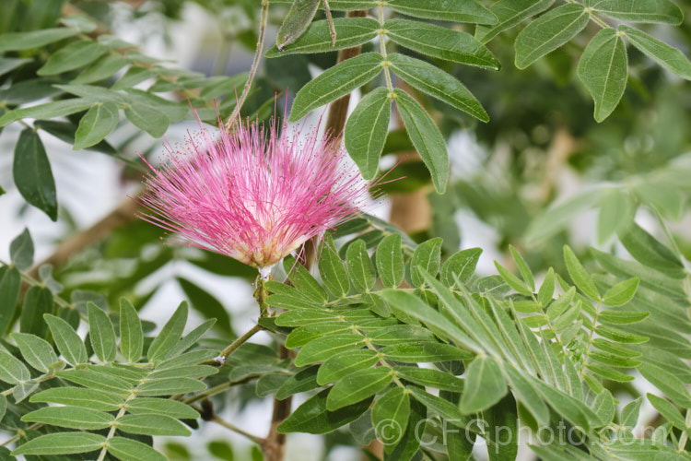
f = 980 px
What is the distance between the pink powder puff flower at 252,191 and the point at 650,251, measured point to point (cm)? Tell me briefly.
It comes to 12.0 cm.
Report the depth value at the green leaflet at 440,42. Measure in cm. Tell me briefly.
Roughly 24.9 cm from the viewpoint.
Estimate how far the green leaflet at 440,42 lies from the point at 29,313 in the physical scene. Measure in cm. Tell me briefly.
About 14.3 cm apart.
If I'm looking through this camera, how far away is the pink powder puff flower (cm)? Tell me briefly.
Around 24.9 cm.
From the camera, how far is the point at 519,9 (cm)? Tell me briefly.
Roughly 25.3 cm.
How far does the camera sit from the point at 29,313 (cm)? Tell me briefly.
It's about 28.9 cm away.
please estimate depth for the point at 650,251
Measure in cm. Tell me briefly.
That's 28.7 cm.
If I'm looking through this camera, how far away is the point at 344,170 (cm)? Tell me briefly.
Its depth is about 25.6 cm.
